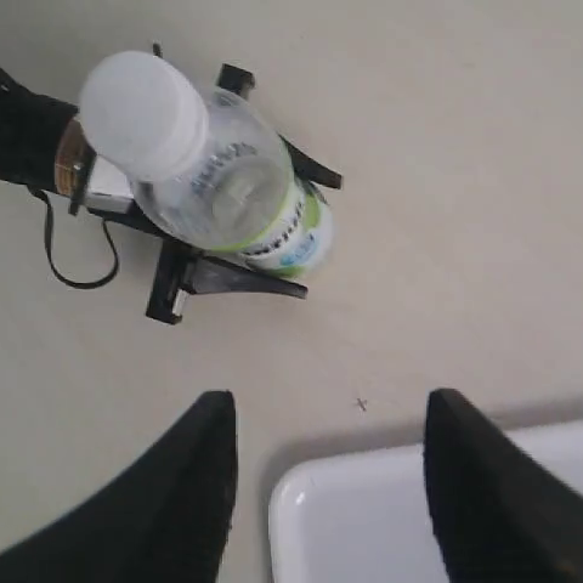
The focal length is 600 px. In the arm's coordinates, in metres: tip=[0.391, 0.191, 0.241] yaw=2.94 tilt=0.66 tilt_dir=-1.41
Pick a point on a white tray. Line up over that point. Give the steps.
White tray: at (358, 526)
Where the gripper would land: (434, 430)
Offset right in the picture ≈ -0.046 m
Offset up in the picture ≈ -0.055 m
Picture right, in the arm's axes = (cos(yaw), sin(yaw)) = (cos(2.94), sin(2.94)) = (-0.980, 0.200)
Picture up, in the arm's axes = (-sin(yaw), cos(yaw)) = (-0.200, -0.980)
Move = offset right × picture right + offset up × picture up = -0.046 × (-0.980, 0.200) + (-0.055) × (-0.200, -0.980) = (0.056, 0.045) m
New position = tip + move = (0.391, 0.191) + (0.056, 0.045) = (0.447, 0.236) m
Length of the move = √(0.056² + 0.045²) = 0.072 m
Lined up before moving (within 0.02 m)? 0.072 ≥ 0.02, so no
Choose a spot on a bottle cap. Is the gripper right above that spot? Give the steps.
Bottle cap: at (142, 112)
Where the gripper would land: (434, 430)
Offset right in the picture ≈ -0.077 m
Offset up in the picture ≈ 0.104 m
Picture right, in the arm's axes = (cos(yaw), sin(yaw)) = (cos(2.94), sin(2.94)) = (-0.980, 0.200)
Picture up, in the arm's axes = (-sin(yaw), cos(yaw)) = (-0.200, -0.980)
Move = offset right × picture right + offset up × picture up = -0.077 × (-0.980, 0.200) + 0.104 × (-0.200, -0.980) = (0.055, -0.117) m
New position = tip + move = (0.391, 0.191) + (0.055, -0.117) = (0.446, 0.074) m
Length of the move = √(0.055² + (-0.117)²) = 0.129 m
Lined up (within 0.02 m)? 0.129 ≥ 0.02, so no
